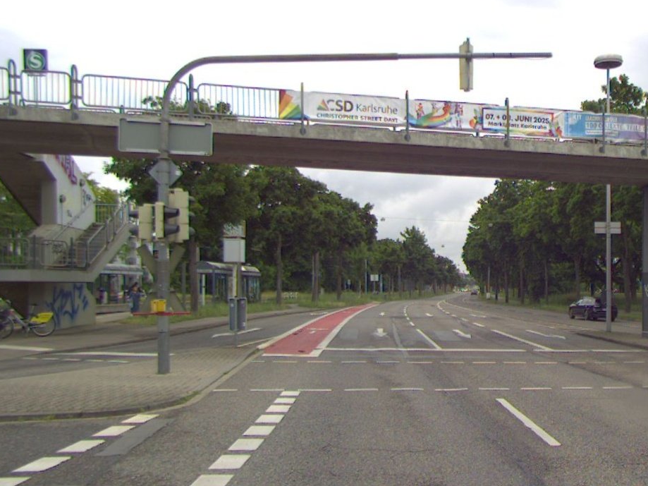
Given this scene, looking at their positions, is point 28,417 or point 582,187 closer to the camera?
point 28,417

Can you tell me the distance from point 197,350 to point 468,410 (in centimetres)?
821

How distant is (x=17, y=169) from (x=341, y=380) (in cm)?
1911

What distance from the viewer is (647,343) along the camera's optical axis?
18.0m

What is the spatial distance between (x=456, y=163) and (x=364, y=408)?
1351 cm

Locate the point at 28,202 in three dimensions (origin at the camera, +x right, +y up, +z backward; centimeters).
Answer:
(-1056, 132, -2832)

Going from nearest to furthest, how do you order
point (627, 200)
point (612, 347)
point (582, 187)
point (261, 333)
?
point (612, 347)
point (261, 333)
point (627, 200)
point (582, 187)

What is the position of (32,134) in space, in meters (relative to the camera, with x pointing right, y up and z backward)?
(-7.55, 2.71, -20.71)

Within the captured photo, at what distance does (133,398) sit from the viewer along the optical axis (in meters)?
9.02

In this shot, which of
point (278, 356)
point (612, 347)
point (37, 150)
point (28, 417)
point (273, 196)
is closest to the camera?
point (28, 417)

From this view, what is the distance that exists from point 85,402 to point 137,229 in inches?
177

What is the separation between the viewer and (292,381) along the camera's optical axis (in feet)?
35.1

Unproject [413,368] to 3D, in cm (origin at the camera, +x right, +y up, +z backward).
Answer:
(162, -218, -1247)

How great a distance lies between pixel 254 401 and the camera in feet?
29.6

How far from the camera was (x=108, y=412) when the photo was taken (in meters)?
8.40

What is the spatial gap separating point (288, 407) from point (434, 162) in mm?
13363

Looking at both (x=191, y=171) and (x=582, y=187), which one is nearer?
(x=191, y=171)

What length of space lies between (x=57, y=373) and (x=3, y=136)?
10.7m

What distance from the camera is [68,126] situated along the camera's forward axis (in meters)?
20.5

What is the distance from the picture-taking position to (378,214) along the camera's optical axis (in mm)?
73516

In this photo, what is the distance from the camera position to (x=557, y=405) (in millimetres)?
8428

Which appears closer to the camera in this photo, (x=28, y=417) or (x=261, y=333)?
(x=28, y=417)

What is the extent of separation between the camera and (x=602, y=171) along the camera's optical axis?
20.6m
